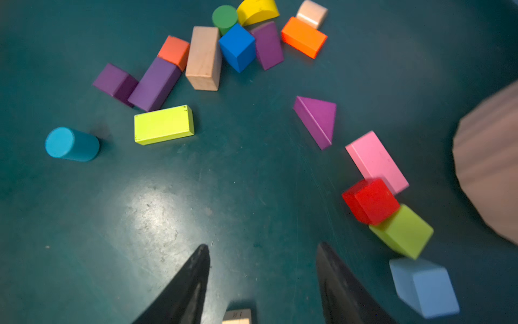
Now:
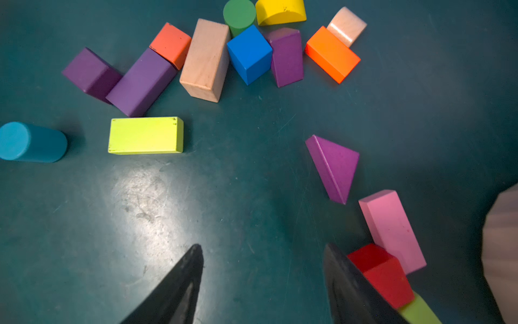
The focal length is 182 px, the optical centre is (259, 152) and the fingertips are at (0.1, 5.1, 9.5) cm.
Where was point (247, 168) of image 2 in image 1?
[249, 138]
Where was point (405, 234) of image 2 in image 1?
[386, 163]
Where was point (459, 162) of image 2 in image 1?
[424, 103]
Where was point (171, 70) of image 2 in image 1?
[177, 71]
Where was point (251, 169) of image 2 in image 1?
[252, 137]
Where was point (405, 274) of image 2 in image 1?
[391, 192]
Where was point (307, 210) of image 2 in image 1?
[304, 162]
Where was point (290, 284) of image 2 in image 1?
[299, 225]
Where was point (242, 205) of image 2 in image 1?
[249, 168]
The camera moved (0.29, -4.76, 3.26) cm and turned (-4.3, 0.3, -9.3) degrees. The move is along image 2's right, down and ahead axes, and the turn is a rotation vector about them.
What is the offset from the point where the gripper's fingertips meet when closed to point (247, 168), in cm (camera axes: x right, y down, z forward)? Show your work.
Match in image 1: (249, 138)
Lens distortion: small
With the camera's turn undone = (249, 138) rotated by (4.3, -0.3, 9.3) degrees = (251, 123)
Shift in y = 123 − 168 = -45 px
Pixels from centre = 123 − 152 = -29 px
Depth = (focal length × move down − pixels from centre × move ahead) / shift = (182 × (-4.76) − (-29) × 3.26) / (-45) = (-866.32 − (-94.54)) / (-45) = -771.78 / (-45) = 17.2 cm
Right of the camera = (x − centre x) × depth / focal length = (247 − 259) × 17.2 / 182 = -1.1 cm
Down from the camera = (y − centre y) × depth / focal length = (168 − 152) × 17.2 / 182 = 1.5 cm
Offset = (right, down, depth) − fingertips = (-1.1, 1.5, 17.2) − (0.1, 5.1, 9.5) = (-1.2, -3.6, 7.7) cm
Between the fingers? no
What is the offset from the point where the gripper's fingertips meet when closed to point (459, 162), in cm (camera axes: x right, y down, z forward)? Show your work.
Match in image 1: (424, 103)
Lens distortion: small, but non-square pixels can throw off triangulation
Depth by eye ≈ 17.9 cm
Right of the camera = (x − centre x) × depth / focal length = (459 − 259) × 17.9 / 182 = 19.7 cm
Down from the camera = (y − centre y) × depth / focal length = (162 − 152) × 17.9 / 182 = 1.0 cm
Offset = (right, down, depth) − fingertips = (19.7, 1.0, 17.9) − (0.1, 5.1, 9.5) = (19.6, -4.1, 8.4) cm
Between the fingers? no
